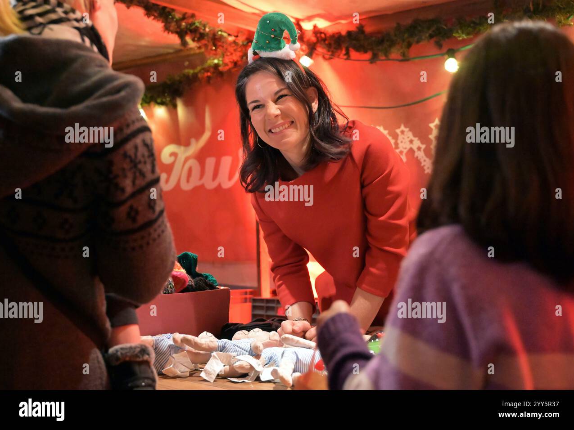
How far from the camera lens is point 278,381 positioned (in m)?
1.32

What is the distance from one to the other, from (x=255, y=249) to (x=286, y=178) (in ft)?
12.4

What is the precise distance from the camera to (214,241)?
6023 millimetres

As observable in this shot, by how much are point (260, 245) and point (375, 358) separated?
490 cm

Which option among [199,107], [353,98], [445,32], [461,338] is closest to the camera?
[461,338]

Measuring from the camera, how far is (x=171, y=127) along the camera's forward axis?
630cm

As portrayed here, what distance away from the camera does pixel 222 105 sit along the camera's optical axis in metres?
5.80

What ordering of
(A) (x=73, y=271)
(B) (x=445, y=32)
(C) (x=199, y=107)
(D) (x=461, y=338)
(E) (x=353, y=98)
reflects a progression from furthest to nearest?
(C) (x=199, y=107) → (E) (x=353, y=98) → (B) (x=445, y=32) → (A) (x=73, y=271) → (D) (x=461, y=338)

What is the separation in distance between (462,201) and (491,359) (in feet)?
0.68

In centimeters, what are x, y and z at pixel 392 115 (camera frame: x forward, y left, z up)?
(471, -91, 85)

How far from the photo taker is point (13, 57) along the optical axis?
2.57ft

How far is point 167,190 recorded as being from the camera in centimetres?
625

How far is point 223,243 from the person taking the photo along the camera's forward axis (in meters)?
5.93

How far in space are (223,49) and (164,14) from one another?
772 mm

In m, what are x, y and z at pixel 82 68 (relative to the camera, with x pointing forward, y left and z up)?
(0.78, 0.29, 0.21)

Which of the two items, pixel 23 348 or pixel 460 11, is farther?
pixel 460 11

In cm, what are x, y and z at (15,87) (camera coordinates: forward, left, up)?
(79, 39, 18)

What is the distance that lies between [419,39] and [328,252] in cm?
289

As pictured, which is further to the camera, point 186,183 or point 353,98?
point 186,183

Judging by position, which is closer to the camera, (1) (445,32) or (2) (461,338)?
(2) (461,338)

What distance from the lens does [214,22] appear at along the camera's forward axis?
470cm

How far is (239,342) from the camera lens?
1.61 meters

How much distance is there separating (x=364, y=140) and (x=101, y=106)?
1252 mm
